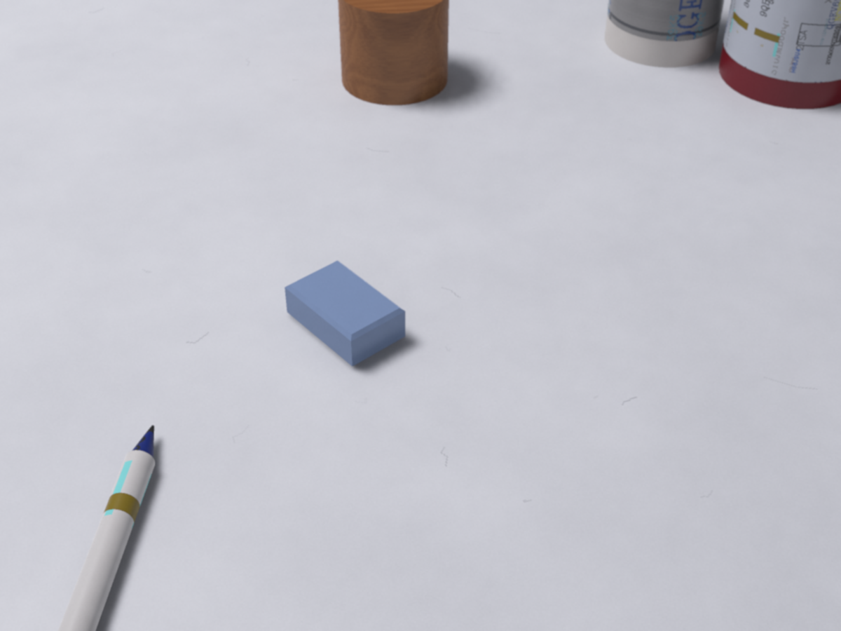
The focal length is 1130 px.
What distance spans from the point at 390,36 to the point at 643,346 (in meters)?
0.207

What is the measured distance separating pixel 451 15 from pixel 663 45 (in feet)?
0.408

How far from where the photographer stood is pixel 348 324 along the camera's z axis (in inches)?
16.29

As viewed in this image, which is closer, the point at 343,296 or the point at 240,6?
the point at 343,296

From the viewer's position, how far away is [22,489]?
0.374 meters

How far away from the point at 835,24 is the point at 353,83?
9.12 inches

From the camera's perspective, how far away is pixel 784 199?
50.2 centimetres

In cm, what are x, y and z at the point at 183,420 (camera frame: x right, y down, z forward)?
(-8.3, 3.7, 39.8)

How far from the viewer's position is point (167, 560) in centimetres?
35.2

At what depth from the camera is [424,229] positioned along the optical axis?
0.484 metres

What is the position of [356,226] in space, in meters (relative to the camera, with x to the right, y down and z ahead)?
(-0.027, -0.038, 0.486)

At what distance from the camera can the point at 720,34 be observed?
0.623 m

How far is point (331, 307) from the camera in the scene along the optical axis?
42.1 cm

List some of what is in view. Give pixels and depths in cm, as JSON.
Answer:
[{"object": "block", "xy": [345, 312], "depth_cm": 41.9}]

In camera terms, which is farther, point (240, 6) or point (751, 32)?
point (240, 6)

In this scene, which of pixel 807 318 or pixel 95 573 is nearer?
pixel 95 573

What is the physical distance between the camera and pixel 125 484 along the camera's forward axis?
36.2 cm

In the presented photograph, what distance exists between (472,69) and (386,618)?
1.109ft
